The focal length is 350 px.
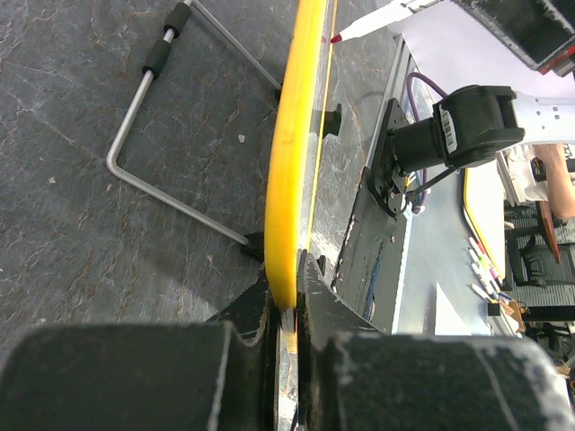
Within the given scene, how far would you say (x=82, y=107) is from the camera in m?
0.183

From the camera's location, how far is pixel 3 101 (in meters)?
0.156

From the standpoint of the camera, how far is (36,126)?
165mm

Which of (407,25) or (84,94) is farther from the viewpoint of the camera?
(407,25)

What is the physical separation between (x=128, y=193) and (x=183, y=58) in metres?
0.109

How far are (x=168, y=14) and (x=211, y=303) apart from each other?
0.196 metres

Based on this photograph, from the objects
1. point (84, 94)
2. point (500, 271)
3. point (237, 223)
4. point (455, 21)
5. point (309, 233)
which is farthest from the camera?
point (500, 271)

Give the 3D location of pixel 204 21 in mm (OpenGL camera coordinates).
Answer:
(-67, 147, -264)

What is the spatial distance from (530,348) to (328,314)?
2.17 inches

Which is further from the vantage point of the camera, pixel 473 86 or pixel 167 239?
pixel 473 86

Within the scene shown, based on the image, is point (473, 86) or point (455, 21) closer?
point (473, 86)

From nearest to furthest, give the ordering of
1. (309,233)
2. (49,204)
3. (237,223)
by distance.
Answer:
(49,204)
(237,223)
(309,233)

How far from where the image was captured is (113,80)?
0.199 metres

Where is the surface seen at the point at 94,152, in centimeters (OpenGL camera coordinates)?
(-10.4, 3.4, -18.3)

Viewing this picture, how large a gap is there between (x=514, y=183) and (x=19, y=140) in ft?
4.895

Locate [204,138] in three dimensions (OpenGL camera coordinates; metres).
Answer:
(-0.061, 0.053, -0.242)

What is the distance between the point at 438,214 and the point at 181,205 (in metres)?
0.517

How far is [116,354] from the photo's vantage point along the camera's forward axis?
31 millimetres

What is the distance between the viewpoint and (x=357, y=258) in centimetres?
37.0

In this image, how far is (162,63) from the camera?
214mm

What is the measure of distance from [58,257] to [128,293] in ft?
0.123

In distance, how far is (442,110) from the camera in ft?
1.364

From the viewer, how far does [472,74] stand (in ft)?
2.285
